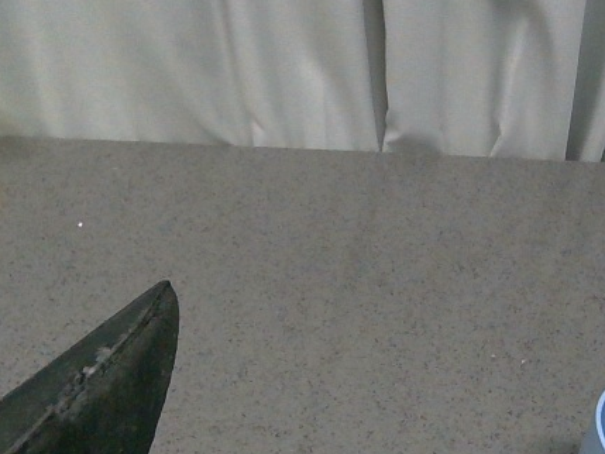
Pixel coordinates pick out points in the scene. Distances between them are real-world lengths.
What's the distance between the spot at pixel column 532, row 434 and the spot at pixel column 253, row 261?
My estimate is 27.3 cm.
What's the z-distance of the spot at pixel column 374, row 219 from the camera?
About 58.1 cm from the camera.
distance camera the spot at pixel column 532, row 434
About 38.1 cm.
